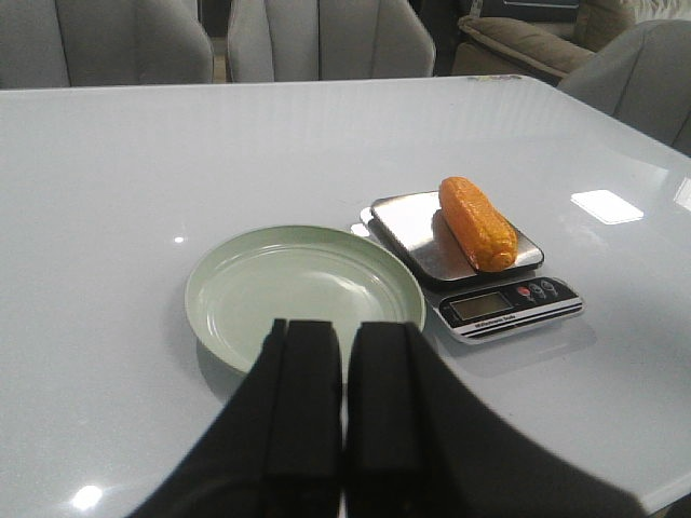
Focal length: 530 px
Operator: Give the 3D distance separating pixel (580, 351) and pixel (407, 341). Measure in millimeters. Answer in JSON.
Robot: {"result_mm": 413}
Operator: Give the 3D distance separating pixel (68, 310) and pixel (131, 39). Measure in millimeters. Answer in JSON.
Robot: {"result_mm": 761}
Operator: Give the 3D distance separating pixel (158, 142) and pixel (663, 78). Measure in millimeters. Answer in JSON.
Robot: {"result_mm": 952}
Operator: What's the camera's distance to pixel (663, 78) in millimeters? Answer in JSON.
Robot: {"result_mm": 1043}
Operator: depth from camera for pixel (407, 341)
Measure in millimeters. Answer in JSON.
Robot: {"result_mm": 107}
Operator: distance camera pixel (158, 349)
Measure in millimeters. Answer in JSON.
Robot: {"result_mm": 408}
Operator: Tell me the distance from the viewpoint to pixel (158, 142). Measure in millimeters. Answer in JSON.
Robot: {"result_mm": 690}
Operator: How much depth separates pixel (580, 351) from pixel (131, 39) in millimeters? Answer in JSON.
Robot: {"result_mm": 561}
